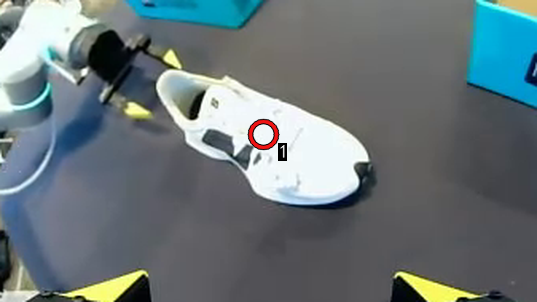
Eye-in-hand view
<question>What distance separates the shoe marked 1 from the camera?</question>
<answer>0.377 m</answer>
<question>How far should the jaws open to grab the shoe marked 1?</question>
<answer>0.102 m</answer>
